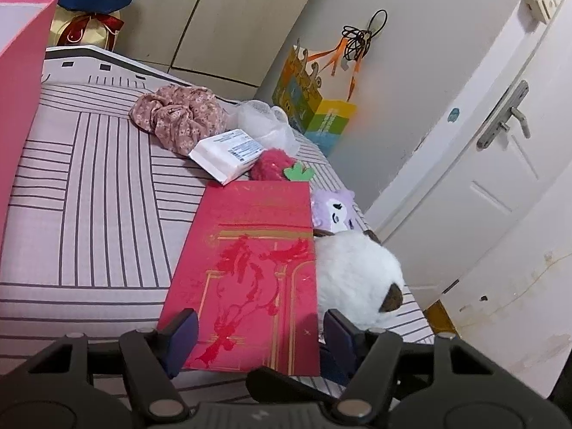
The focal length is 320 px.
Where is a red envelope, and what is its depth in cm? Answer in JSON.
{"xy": [246, 263], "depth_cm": 20.0}
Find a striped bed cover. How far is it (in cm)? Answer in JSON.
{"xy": [103, 204], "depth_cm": 21.0}
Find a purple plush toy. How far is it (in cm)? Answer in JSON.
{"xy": [332, 206], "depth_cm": 28.1}
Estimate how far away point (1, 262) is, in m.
0.141
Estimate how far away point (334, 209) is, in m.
0.278
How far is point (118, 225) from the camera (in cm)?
20.6
